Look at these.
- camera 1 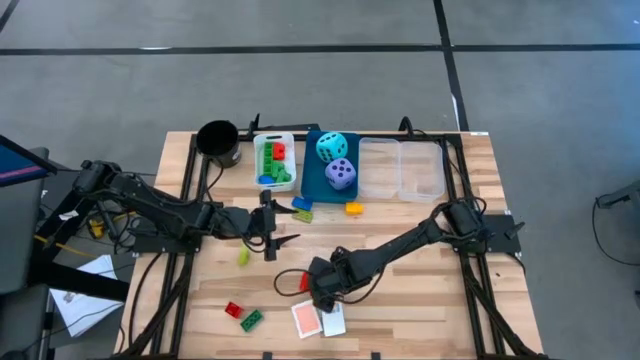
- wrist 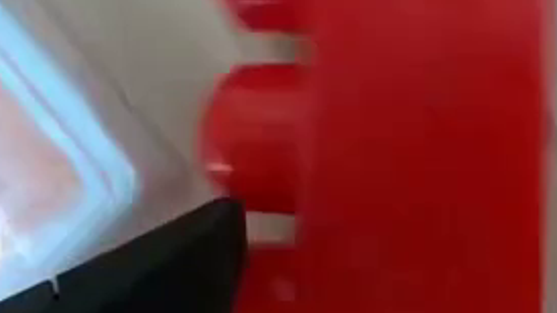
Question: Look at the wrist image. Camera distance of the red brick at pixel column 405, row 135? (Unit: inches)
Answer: The camera is 3.8 in from the red brick at pixel column 405, row 135.

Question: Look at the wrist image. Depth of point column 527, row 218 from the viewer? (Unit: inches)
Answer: 3.6 in or so.

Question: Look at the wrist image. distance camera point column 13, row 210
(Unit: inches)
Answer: Roughly 5.3 in from the viewpoint.

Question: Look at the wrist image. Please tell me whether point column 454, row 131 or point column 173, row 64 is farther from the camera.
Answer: Point column 173, row 64 is farther.

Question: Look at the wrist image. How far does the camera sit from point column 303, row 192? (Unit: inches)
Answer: The depth is 4.1 in.

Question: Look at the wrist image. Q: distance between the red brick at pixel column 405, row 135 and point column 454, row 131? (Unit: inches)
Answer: I'd say 0.3 in.

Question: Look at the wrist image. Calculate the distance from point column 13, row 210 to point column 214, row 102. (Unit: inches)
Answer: It comes to 1.7 in.

